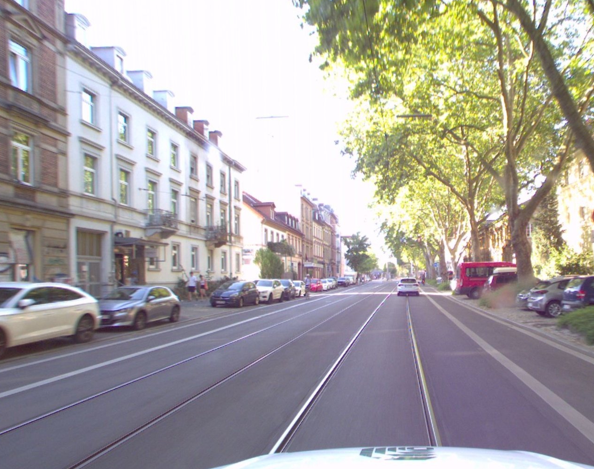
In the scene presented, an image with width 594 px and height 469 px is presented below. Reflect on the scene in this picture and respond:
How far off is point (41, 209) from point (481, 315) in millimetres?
18606

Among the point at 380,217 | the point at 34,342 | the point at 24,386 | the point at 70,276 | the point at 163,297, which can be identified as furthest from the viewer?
the point at 380,217

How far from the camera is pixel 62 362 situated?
1040cm

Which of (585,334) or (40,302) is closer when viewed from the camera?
(585,334)

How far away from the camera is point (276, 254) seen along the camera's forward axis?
5335cm

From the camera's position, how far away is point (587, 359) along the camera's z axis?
750cm

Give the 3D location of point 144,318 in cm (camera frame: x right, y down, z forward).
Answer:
(-496, 289, 1666)

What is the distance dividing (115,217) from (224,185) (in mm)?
17014

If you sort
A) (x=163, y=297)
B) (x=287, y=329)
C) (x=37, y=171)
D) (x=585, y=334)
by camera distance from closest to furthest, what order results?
1. (x=585, y=334)
2. (x=287, y=329)
3. (x=163, y=297)
4. (x=37, y=171)

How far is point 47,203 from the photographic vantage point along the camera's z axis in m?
22.1

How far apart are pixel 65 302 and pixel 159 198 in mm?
19124

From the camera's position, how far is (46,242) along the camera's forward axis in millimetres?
21840

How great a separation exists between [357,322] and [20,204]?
46.5 feet

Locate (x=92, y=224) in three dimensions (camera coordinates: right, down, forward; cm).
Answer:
(-956, -33, 2494)

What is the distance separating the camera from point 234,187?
4572cm

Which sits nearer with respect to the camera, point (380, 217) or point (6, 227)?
point (6, 227)

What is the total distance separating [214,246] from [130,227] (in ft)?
39.0

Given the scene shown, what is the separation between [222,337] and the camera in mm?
12746

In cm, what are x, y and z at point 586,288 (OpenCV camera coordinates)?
(894, 160, 1240)

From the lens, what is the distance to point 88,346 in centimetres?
1310

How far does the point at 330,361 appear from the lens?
8.06m

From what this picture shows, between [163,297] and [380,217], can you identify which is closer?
[163,297]

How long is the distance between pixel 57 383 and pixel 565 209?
45468 mm
